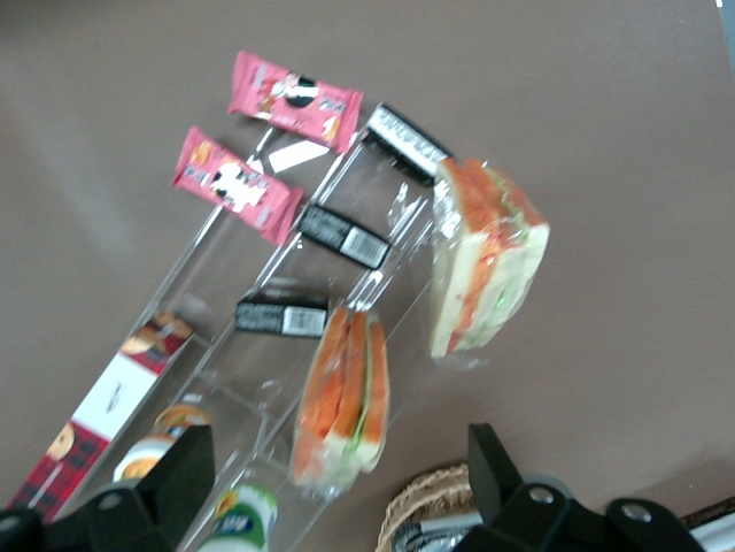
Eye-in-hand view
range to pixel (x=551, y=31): 47.6 cm.
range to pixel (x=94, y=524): 8.9 cm.
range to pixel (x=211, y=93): 45.8 cm.
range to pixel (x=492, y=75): 47.8 cm.
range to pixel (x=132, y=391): 38.5 cm.
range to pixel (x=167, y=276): 48.2 cm.
